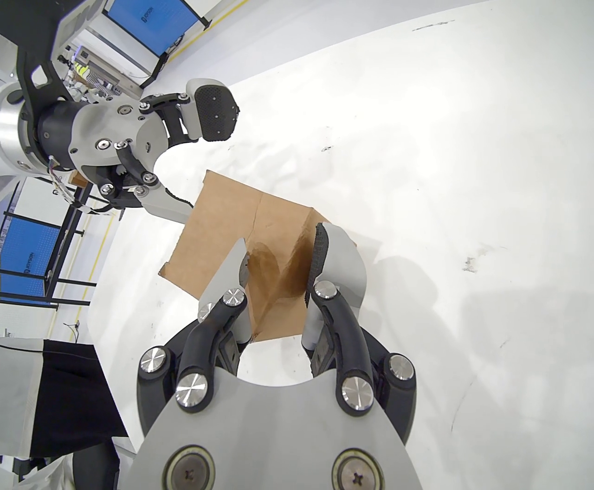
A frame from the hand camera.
**Question:** Estimate the depth separation of pixel (x=298, y=47) relative to pixel (x=276, y=281). [centimetres]
**Answer:** 125.4 cm.

**Question:** How far from the camera would you say pixel (x=493, y=323) is? [centimetres]
**Answer:** 11.6 cm.

**Question:** What's the z-distance of pixel (x=132, y=9) from the camera? [centimetres]
**Answer:** 268.0 cm.

**Question:** Is it the case that pixel (x=476, y=150) lies farther from the camera than pixel (x=184, y=319)? (Y/N)
**Answer:** N.

